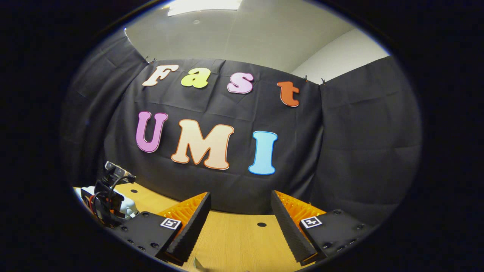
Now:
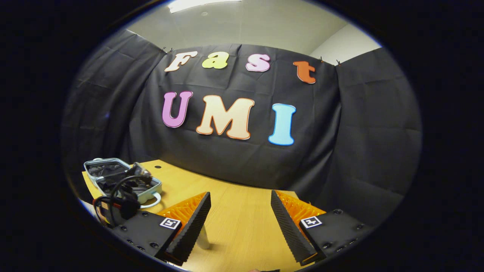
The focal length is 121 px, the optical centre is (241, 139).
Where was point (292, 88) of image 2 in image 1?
[274, 113]
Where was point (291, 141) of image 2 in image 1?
[272, 170]
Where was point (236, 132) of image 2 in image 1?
[214, 162]
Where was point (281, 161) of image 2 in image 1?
[262, 190]
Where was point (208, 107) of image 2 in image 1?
[184, 133]
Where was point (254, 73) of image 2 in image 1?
[235, 95]
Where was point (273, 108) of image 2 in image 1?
[254, 136]
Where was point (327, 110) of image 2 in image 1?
[309, 135]
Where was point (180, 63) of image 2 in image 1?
[159, 78]
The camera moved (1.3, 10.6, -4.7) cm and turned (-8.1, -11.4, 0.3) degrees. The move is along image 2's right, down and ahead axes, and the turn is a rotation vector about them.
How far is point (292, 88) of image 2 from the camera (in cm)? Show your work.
Same point in image 1: (274, 113)
Lens distortion: too large to triangulate
Depth: about 79.5 cm
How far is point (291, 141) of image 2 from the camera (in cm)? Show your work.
Same point in image 1: (272, 170)
Lens distortion: too large to triangulate
Depth: about 77.2 cm
